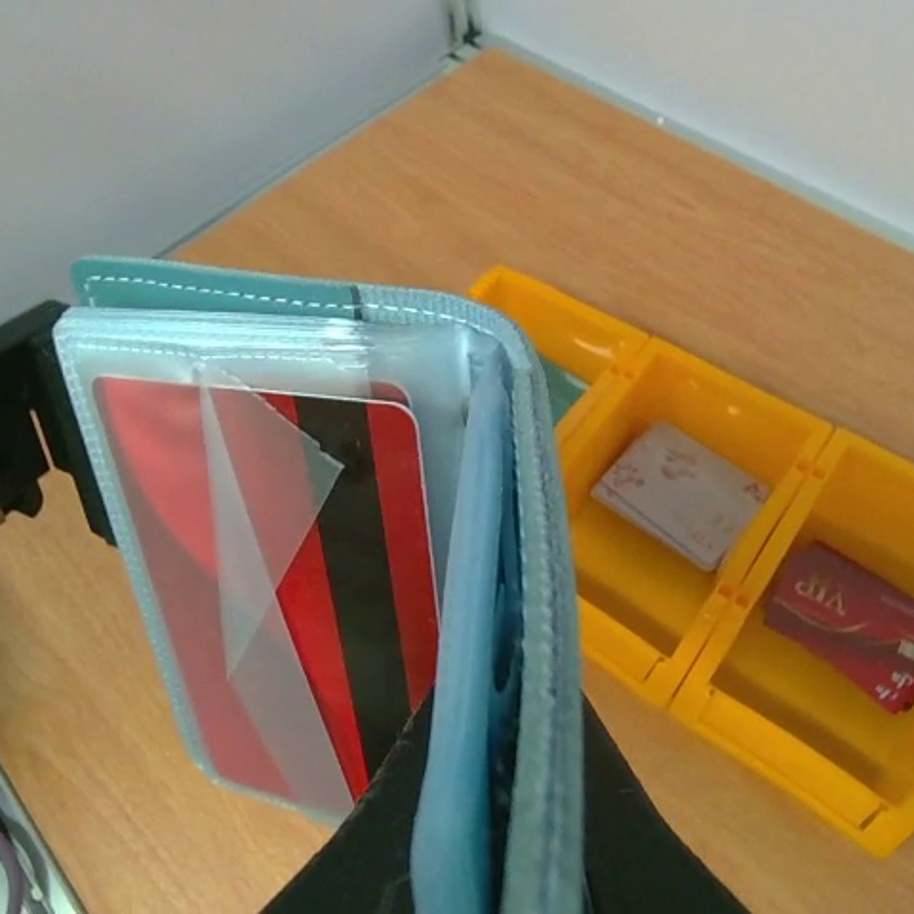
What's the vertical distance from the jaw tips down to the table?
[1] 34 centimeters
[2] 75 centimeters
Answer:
1
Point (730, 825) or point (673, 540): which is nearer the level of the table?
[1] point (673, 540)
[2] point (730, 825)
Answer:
2
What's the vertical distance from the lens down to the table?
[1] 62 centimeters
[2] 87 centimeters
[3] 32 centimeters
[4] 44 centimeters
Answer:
4
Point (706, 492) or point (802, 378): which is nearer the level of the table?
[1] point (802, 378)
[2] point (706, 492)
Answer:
1
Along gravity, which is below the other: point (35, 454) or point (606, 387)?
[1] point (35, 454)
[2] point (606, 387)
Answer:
2
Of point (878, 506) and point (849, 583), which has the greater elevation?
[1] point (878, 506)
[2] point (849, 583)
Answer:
1
